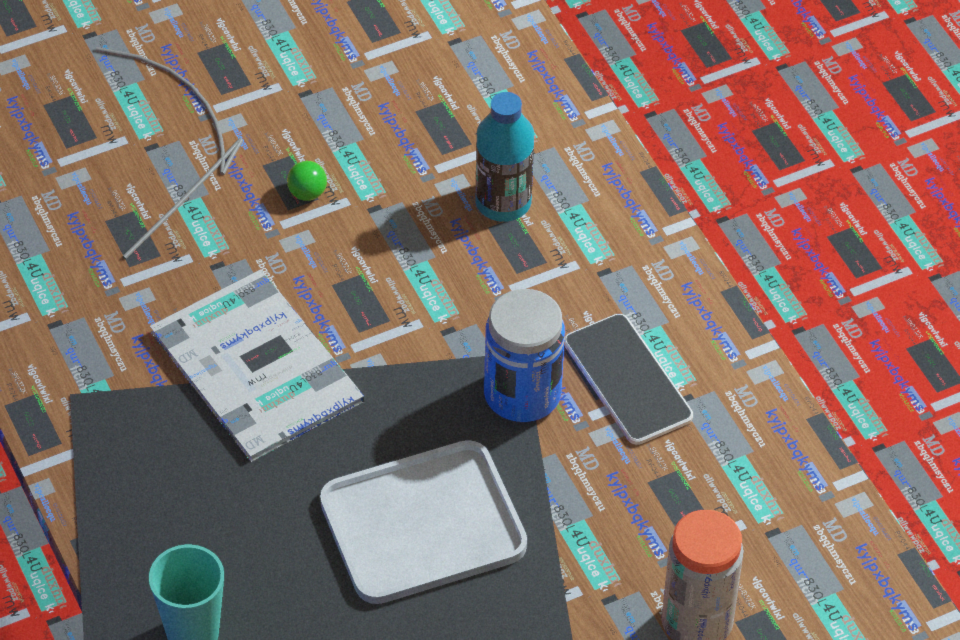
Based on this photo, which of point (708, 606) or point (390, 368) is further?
point (390, 368)

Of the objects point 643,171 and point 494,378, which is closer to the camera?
point 494,378

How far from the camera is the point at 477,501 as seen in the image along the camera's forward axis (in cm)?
290.9

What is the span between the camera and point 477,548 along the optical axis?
2877 millimetres

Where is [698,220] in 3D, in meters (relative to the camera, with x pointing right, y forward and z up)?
(0.302, 4.328, 0.137)

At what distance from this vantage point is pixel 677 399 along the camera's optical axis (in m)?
2.980

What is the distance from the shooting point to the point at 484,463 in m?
2.936

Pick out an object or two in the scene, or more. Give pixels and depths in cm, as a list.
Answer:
- phone (628,379): 299.4 cm
- jar (702,577): 272.4 cm

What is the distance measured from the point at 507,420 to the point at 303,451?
0.195 metres

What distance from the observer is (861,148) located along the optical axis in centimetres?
441.2

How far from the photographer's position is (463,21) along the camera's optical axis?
3.287 metres

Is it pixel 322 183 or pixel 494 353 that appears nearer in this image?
pixel 494 353

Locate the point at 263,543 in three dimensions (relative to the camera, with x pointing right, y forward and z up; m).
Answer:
(-0.199, 2.882, -0.205)

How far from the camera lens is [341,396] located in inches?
117.03

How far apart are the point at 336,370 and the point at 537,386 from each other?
203 mm

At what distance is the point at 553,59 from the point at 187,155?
0.396m

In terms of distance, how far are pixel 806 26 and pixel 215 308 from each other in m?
1.736

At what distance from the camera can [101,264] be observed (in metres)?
3.082
